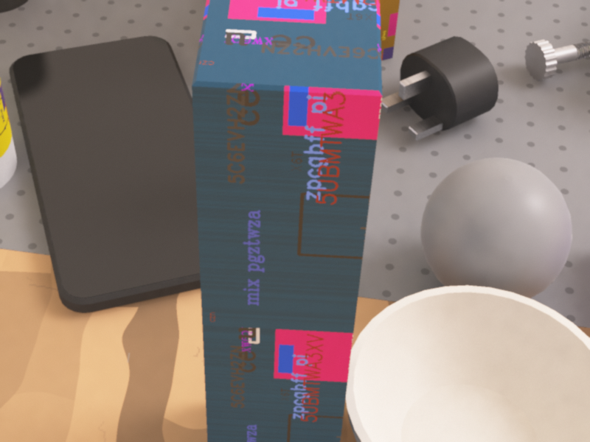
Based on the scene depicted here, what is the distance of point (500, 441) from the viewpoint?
0.367m

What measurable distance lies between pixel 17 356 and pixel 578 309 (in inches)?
8.51

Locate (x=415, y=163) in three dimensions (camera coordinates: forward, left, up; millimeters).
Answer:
(471, -54, 26)

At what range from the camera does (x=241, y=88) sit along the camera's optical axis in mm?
217

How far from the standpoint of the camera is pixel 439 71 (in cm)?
46.6

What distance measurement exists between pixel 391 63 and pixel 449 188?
0.482 feet

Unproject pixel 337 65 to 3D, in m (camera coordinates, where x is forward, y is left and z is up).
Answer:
(0.222, -0.009, 0.033)

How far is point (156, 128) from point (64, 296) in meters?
0.101

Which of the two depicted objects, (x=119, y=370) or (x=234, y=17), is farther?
(x=119, y=370)

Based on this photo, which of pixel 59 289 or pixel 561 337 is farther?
pixel 59 289

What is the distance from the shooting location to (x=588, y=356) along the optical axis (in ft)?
1.180

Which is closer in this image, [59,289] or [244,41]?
[244,41]

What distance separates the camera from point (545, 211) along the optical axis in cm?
37.9

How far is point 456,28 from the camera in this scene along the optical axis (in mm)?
544

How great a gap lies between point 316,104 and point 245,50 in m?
0.020

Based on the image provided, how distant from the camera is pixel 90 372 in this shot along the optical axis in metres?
0.386

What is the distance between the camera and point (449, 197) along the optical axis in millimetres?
388
